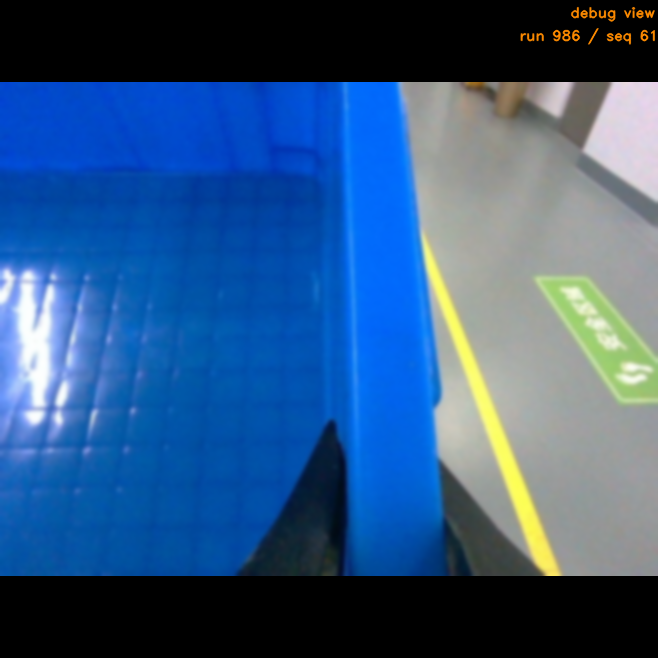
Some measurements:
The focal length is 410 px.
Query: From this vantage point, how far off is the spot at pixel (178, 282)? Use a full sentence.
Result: The spot at pixel (178, 282) appears at a camera distance of 26.2 cm.
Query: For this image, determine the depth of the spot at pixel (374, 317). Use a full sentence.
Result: The estimated depth of the spot at pixel (374, 317) from the camera is 7.9 cm.
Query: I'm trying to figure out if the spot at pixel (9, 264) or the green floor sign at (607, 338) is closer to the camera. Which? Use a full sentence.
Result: Between the spot at pixel (9, 264) and the green floor sign at (607, 338), the one more in the foreground is the spot at pixel (9, 264).
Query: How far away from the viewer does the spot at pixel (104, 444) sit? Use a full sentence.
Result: From the viewpoint of this photo, the spot at pixel (104, 444) is 22.2 cm away.
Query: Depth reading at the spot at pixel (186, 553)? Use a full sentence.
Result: In camera coordinates, the spot at pixel (186, 553) has a depth of 20.3 cm.
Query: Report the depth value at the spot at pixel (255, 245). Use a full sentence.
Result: The distance from the camera to the spot at pixel (255, 245) comes out to 27.3 cm.
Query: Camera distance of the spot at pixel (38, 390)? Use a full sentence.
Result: The scene depth at the spot at pixel (38, 390) is 23.4 cm.
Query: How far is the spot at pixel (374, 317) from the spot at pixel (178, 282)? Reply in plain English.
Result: Straight-line distance, the spot at pixel (374, 317) to the spot at pixel (178, 282): 21.5 cm.
